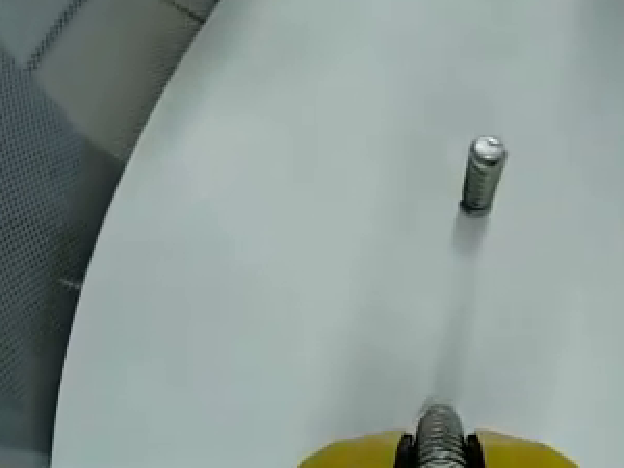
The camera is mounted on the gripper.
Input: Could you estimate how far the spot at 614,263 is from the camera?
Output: 18.5cm
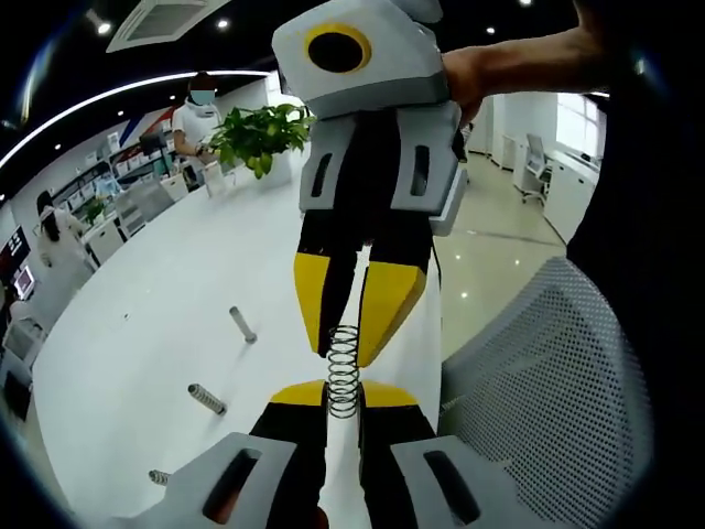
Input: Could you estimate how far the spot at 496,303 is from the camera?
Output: 127.7cm
